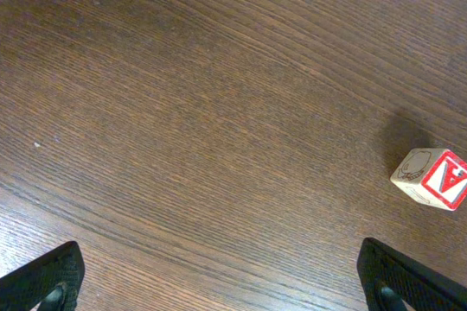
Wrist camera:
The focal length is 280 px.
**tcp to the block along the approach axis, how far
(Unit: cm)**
8.2 cm

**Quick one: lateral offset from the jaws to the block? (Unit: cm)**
right: 13.6 cm

